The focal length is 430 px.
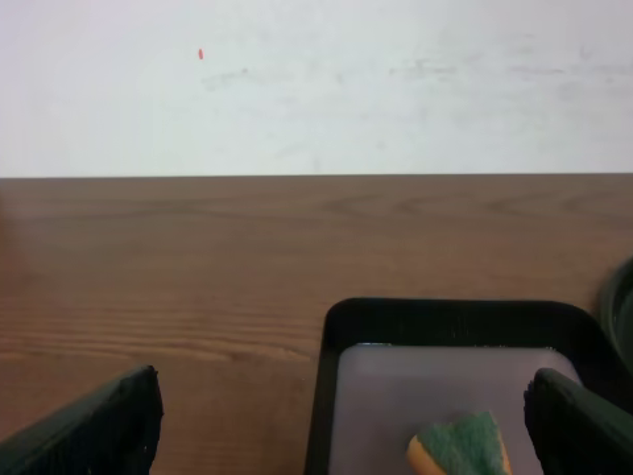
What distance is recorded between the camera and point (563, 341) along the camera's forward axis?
295 millimetres

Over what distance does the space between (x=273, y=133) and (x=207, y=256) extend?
0.22m

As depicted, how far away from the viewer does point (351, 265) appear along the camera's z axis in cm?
42.1

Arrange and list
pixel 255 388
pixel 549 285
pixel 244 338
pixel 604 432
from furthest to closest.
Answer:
pixel 549 285 → pixel 244 338 → pixel 255 388 → pixel 604 432

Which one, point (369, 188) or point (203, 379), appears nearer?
point (203, 379)

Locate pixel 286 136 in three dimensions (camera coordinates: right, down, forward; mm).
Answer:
(-40, -138, 592)

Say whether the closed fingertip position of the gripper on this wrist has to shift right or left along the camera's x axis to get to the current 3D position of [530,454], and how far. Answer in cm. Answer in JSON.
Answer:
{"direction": "right", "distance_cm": 11.9}

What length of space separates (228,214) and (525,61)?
0.41 metres

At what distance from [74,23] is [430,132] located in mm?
468

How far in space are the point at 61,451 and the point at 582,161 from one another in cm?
66.3

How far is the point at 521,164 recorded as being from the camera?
58.0 centimetres

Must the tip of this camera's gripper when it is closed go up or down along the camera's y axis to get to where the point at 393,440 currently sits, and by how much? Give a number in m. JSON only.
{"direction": "down", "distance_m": 0.088}

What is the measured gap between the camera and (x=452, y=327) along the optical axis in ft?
1.01

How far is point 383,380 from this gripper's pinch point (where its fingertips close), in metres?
0.21

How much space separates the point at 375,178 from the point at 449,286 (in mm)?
249

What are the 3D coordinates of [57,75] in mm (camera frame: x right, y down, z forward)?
(-338, -211, 579)

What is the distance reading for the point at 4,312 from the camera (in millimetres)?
390

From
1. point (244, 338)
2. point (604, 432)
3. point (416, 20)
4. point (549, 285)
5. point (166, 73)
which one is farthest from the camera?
point (166, 73)

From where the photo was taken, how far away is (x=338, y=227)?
48.7 centimetres

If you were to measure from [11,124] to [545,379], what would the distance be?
735 mm

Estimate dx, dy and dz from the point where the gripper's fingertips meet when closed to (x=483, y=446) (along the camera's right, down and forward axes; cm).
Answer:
(8.1, 7.4, 11.9)

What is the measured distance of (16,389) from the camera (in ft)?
1.02

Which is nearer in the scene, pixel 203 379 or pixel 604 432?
pixel 604 432

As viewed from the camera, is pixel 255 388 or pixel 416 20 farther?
pixel 416 20

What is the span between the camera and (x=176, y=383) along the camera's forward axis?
1.006ft

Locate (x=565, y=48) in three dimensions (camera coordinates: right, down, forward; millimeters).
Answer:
(305, -232, 503)

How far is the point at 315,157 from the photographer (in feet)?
1.98
